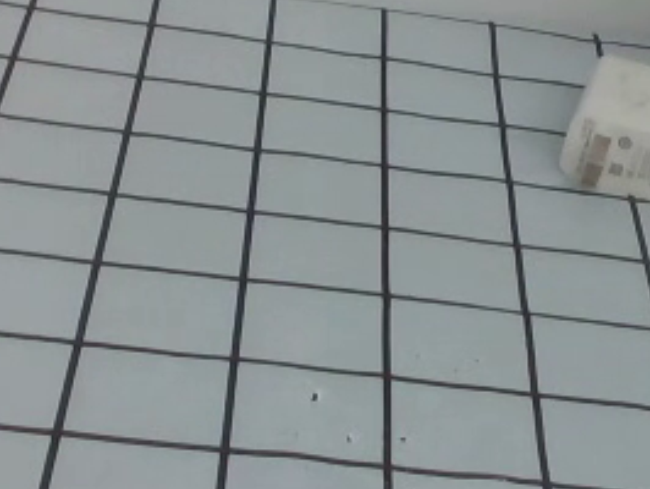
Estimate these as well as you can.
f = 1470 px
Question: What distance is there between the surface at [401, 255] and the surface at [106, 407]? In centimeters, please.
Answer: Roughly 14.0 centimeters

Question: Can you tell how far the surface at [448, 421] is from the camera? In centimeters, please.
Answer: Roughly 48.3 centimeters

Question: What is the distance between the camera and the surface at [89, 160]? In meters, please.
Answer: Roughly 0.582 meters

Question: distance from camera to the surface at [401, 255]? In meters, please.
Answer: Roughly 0.556 meters

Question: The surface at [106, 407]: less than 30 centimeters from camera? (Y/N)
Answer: N

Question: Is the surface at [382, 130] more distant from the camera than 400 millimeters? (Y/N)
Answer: Y

